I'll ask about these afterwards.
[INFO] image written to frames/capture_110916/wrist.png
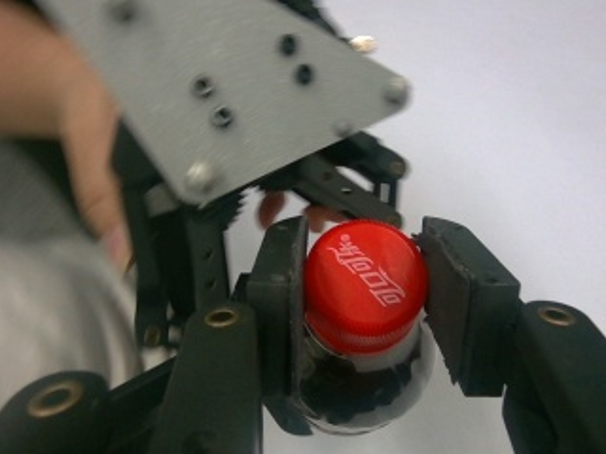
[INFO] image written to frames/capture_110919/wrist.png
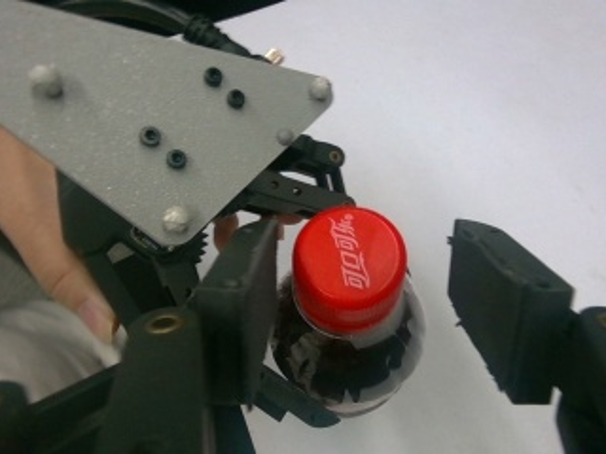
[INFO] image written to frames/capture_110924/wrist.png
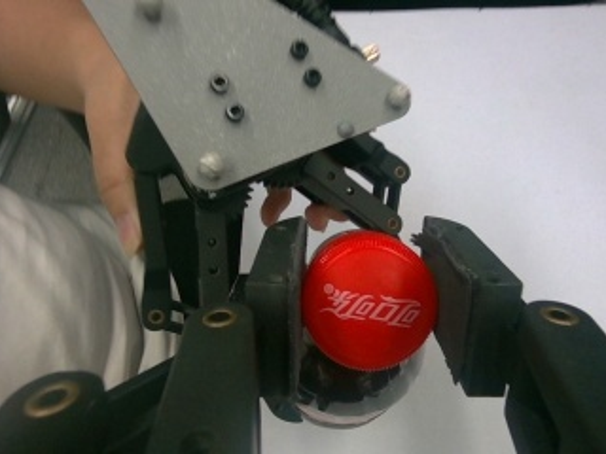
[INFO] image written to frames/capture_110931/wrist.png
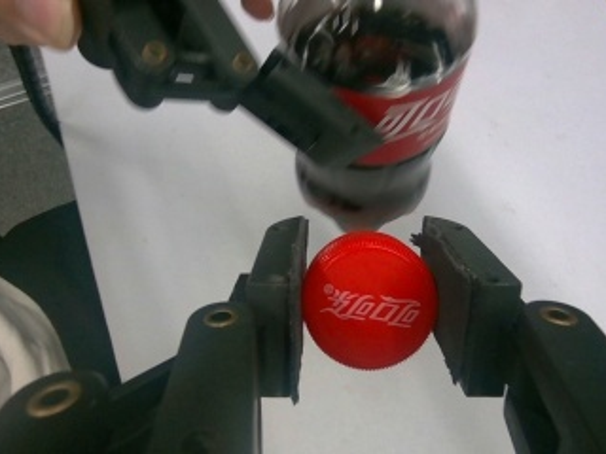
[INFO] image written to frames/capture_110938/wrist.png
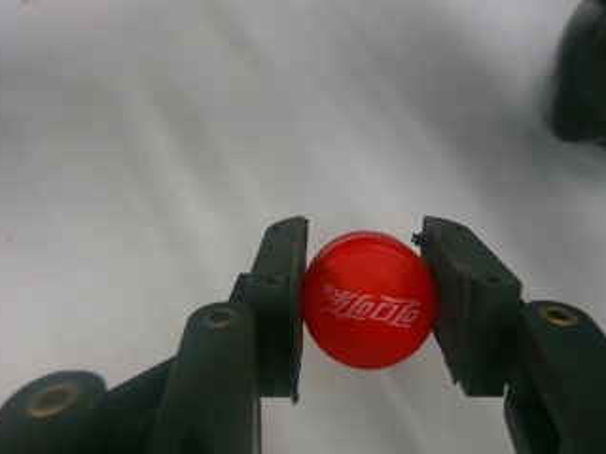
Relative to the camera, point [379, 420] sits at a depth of 132 millimeters.
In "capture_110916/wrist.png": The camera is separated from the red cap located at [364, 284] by 89 millimeters.
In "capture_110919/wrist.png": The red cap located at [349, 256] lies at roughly 91 millimeters from the camera.
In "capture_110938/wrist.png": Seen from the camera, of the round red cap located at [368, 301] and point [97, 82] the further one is point [97, 82].
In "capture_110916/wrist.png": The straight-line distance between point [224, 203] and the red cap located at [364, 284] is 71 millimeters.
